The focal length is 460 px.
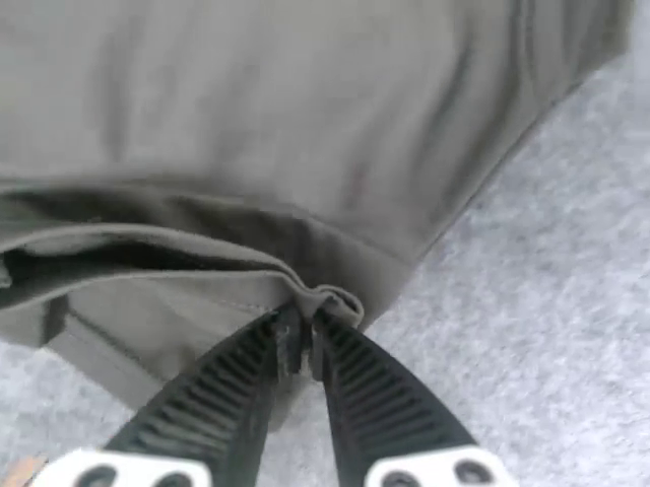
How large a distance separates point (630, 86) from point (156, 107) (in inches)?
5.47

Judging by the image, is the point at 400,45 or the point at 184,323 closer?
the point at 400,45

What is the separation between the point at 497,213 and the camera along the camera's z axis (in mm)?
150

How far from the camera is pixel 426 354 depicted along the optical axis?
16.7 cm

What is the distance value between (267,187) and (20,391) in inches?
4.75

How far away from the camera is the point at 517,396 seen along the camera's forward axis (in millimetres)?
175

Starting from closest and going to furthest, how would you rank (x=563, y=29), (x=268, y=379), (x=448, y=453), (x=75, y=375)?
(x=448, y=453) < (x=268, y=379) < (x=563, y=29) < (x=75, y=375)

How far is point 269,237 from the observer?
13.8 cm

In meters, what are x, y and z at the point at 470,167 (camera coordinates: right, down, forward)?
(0.040, -0.022, 0.134)

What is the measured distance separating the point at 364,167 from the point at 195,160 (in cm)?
4.7

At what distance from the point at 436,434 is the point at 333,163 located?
0.08m

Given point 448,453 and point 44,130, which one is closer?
point 448,453

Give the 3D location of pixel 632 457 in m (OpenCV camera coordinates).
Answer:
(0.123, 0.088, 0.188)

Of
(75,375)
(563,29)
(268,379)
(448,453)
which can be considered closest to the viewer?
(448,453)

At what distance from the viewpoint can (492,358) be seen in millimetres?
169

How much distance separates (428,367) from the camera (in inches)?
6.63

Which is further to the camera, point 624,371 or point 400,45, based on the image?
point 624,371

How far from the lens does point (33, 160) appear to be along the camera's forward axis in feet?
0.41

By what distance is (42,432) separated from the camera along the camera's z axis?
0.17 meters

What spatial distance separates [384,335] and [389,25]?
10.0 cm

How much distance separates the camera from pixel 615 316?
0.17m

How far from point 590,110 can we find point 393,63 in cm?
6.5

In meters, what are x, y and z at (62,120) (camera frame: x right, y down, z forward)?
(-0.073, -0.033, 0.123)
